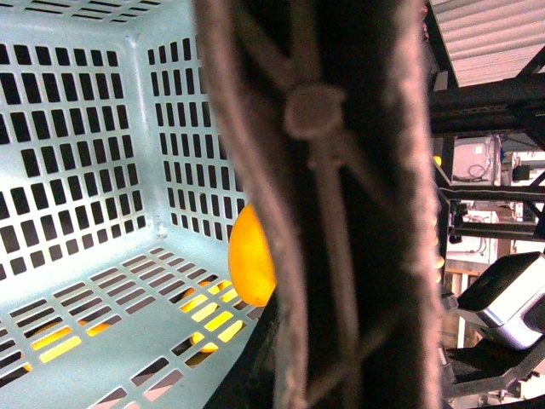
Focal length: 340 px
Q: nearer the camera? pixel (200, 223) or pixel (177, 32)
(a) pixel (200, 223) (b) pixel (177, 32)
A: b
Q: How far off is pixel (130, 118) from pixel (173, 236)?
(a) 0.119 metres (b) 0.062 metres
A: a
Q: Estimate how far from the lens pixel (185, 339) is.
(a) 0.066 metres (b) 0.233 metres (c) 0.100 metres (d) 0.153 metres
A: b
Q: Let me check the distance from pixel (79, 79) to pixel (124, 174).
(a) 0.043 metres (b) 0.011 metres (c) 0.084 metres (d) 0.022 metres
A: c
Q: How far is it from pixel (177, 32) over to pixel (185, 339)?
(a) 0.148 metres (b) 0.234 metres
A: b
